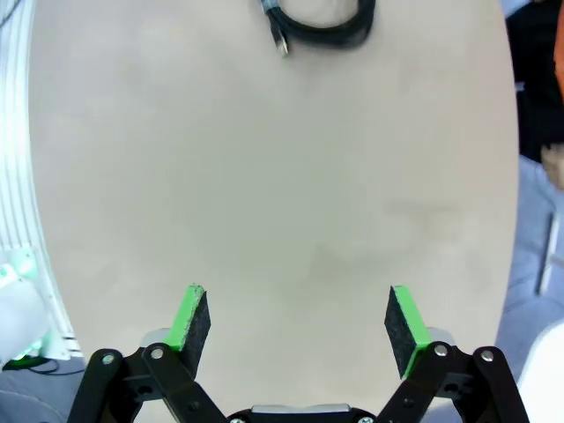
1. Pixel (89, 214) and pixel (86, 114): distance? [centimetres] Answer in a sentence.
Pixel (89, 214) and pixel (86, 114) sit about 11.0 centimetres from each other.
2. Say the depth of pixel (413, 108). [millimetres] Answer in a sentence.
The range from the camera to pixel (413, 108) is 305 millimetres.
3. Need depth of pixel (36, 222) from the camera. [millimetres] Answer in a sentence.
Pixel (36, 222) lies at roughly 450 millimetres from the camera.
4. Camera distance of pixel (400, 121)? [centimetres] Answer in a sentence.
The camera is separated from pixel (400, 121) by 30.8 centimetres.
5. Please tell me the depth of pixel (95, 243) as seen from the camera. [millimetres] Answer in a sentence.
In this image, the depth of pixel (95, 243) is roughly 318 millimetres.
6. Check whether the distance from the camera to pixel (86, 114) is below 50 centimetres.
yes
